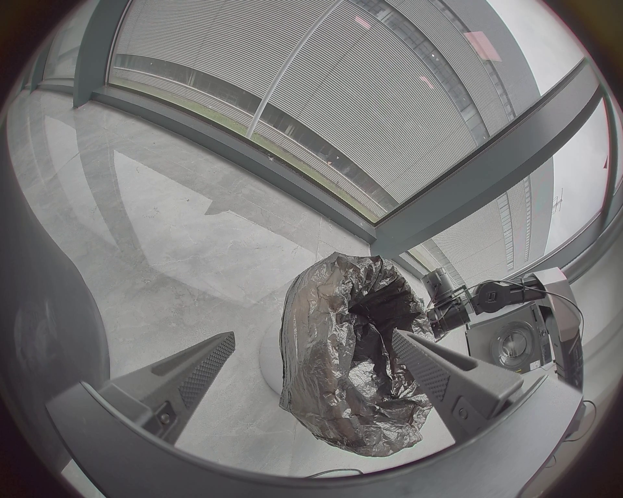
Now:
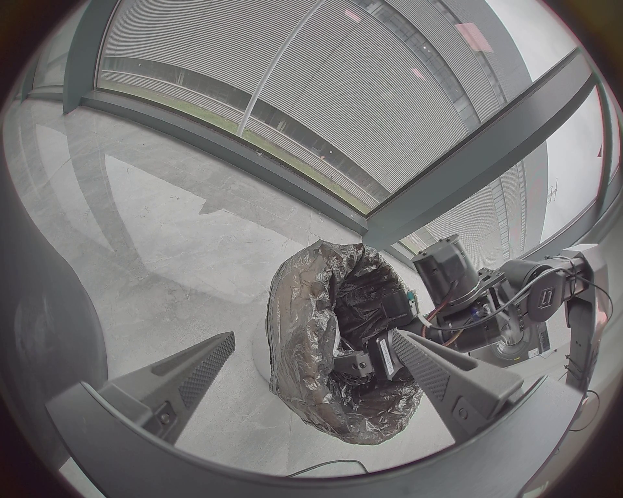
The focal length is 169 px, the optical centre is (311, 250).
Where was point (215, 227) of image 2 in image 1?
[225, 232]
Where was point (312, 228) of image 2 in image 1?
[321, 235]
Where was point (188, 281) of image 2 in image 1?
[196, 286]
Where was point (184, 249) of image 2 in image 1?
[193, 252]
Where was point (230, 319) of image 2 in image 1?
[238, 326]
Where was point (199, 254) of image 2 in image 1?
[208, 259]
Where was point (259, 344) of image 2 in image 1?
[267, 352]
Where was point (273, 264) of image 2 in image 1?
[282, 271]
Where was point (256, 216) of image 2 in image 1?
[267, 221]
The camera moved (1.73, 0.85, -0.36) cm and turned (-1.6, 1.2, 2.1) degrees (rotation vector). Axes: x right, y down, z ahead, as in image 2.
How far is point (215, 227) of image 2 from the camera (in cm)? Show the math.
Match in image 1: (225, 232)
Lens distortion: too large to triangulate
Depth by eye ≈ 36.0 cm
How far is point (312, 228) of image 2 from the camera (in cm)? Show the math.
Match in image 1: (321, 235)
Lens distortion: small
Without the rotation = (321, 235) rotated by (1.6, -1.2, -2.1) degrees = (317, 230)
Parallax in x = 317 - 312 = 5 px, too small to triangulate
Depth by eye ≈ 57.2 cm
